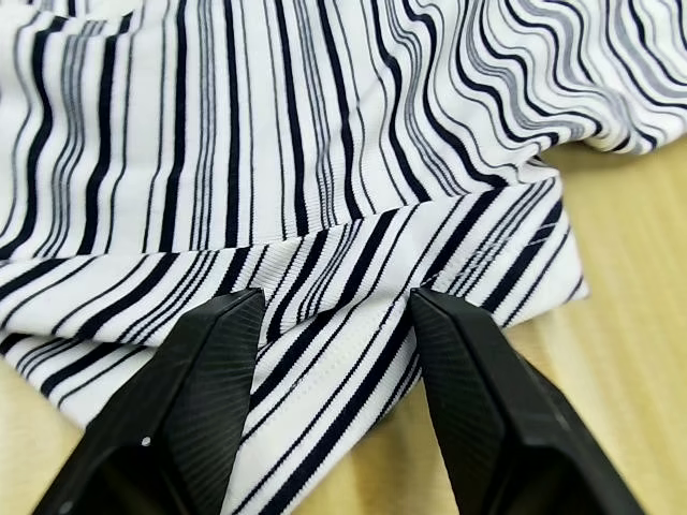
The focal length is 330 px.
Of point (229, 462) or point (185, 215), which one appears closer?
point (229, 462)

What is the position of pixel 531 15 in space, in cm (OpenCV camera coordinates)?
(7.3, -10.1, 12.5)

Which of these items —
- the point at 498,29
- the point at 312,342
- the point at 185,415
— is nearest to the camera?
the point at 185,415

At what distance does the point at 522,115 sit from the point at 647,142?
51 millimetres

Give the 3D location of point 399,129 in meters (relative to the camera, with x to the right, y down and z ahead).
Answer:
(0.021, -0.054, 0.121)

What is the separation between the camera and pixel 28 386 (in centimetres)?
9.0

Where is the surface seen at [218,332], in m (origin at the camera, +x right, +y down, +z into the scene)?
(-0.027, 0.012, 0.071)

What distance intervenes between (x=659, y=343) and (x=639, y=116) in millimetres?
87

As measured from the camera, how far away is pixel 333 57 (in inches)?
4.96

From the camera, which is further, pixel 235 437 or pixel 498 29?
pixel 498 29

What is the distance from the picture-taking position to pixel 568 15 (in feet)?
0.42

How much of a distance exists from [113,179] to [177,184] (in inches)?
0.82

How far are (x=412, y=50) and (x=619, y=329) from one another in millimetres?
124

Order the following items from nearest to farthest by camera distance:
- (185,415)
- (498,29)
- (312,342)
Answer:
1. (185,415)
2. (312,342)
3. (498,29)

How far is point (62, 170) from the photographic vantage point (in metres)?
0.11

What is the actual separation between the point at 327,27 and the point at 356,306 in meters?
0.11

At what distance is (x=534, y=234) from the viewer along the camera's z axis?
10.4 centimetres

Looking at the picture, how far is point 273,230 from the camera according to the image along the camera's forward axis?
0.11 m

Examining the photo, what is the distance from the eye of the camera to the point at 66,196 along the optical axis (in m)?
0.11

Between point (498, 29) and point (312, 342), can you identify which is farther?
point (498, 29)

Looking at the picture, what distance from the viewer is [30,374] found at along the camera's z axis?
89 mm

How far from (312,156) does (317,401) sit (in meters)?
0.08

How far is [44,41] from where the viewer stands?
0.11 meters
